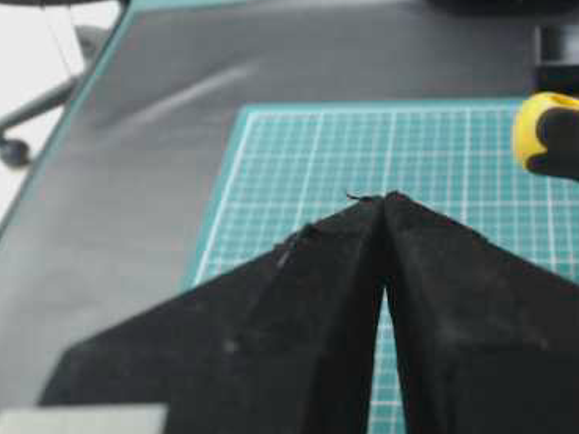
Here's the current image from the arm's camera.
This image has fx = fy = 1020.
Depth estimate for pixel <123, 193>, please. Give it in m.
It's 0.605m away.
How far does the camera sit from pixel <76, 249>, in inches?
The camera is 22.6in from pixel <76, 249>.
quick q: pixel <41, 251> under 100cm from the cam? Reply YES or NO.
YES.
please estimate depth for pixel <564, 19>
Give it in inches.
Pixel <564, 19> sits about 26.7in away.
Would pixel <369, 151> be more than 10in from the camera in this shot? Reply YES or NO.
YES.
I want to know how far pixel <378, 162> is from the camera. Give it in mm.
Estimated at 592mm.
